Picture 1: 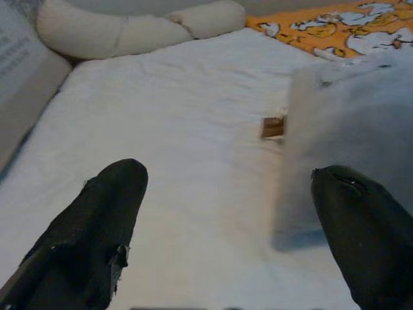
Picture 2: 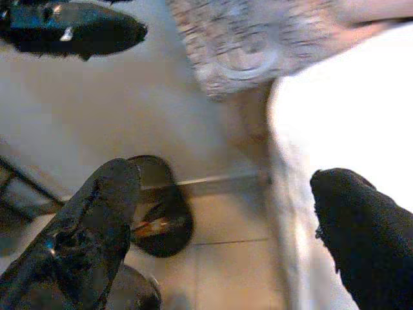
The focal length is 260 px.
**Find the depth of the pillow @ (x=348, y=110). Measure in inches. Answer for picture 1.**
9.4

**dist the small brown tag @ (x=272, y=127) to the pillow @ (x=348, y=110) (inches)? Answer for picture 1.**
7.0

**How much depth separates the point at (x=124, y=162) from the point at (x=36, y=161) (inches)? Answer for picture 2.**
34.2

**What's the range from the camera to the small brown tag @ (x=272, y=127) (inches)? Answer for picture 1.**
16.3

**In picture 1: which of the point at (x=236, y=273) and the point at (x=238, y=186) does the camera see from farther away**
point at (x=238, y=186)

